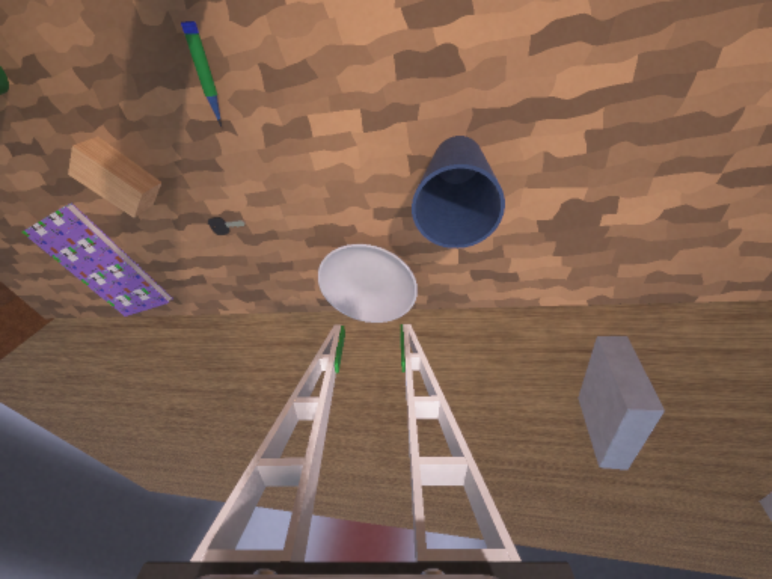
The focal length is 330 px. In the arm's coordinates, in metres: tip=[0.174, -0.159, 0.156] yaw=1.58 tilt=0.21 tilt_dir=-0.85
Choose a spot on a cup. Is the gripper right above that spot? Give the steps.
Cup: at (457, 196)
Where the gripper would land: (419, 153)
Offset right in the image: about 0.042 m
Offset up in the image: about -0.031 m
Image right, in the arm's axes = (cos(yaw), sin(yaw)) = (cos(1.58), sin(1.58)) = (-0.009, 1.000)
Image up, in the arm's axes = (-sin(yaw), cos(yaw)) = (-1.000, -0.009)
Move = offset right * image right + offset up * image up = 0.042 * (-0.009, 1.000) + (-0.031) * (-1.000, -0.009) = (0.031, 0.042) m
New position = tip + move = (0.174, -0.159) + (0.031, 0.042) = (0.205, -0.117) m
Distance to move = sqrt(0.031^2 + 0.042^2) = 0.052 m
Lined up (within 0.02 m)? 0.052 >= 0.02, so no
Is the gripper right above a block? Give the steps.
Block: at (113, 177)
Where the gripper would land: (419, 153)
Offset right in the image: about -0.353 m
Offset up in the image: about -0.025 m
Image right, in the arm's axes = (cos(yaw), sin(yaw)) = (cos(1.58), sin(1.58)) = (-0.009, 1.000)
Image up, in the arm's axes = (-sin(yaw), cos(yaw)) = (-1.000, -0.009)
Move = offset right * image right + offset up * image up = -0.353 * (-0.009, 1.000) + (-0.025) * (-1.000, -0.009) = (0.028, -0.353) m
New position = tip + move = (0.174, -0.159) + (0.028, -0.353) = (0.202, -0.512) m
Distance to move = sqrt(0.028^2 + (-0.353)^2) = 0.354 m
Lined up (within 0.02 m)? 0.354 >= 0.02, so no
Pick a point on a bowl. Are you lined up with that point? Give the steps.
Bowl: at (367, 282)
Where the gripper would land: (419, 153)
Offset right in the image: about -0.067 m
Offset up in the image: about -0.177 m
Image right, in the arm's axes = (cos(yaw), sin(yaw)) = (cos(1.58), sin(1.58)) = (-0.009, 1.000)
Image up, in the arm's axes = (-sin(yaw), cos(yaw)) = (-1.000, -0.009)
Move = offset right * image right + offset up * image up = -0.067 * (-0.009, 1.000) + (-0.177) * (-1.000, -0.009) = (0.178, -0.065) m
New position = tip + move = (0.174, -0.159) + (0.178, -0.065) = (0.352, -0.224) m
Distance to move = sqrt(0.178^2 + (-0.065)^2) = 0.189 m
Lined up (within 0.02 m)? 0.189 >= 0.02, so no
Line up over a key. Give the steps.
Key: at (222, 225)
Where the gripper would land: (419, 153)
Offset right in the image: about -0.262 m
Offset up in the image: about -0.101 m
Image right, in the arm's axes = (cos(yaw), sin(yaw)) = (cos(1.58), sin(1.58)) = (-0.009, 1.000)
Image up, in the arm's axes = (-sin(yaw), cos(yaw)) = (-1.000, -0.009)
Move = offset right * image right + offset up * image up = -0.262 * (-0.009, 1.000) + (-0.101) * (-1.000, -0.009) = (0.103, -0.261) m
New position = tip + move = (0.174, -0.159) + (0.103, -0.261) = (0.277, -0.420) m
Distance to move = sqrt(0.103^2 + (-0.261)^2) = 0.281 m
Lined up before the move (within 0.02 m)? 0.281 >= 0.02, so no
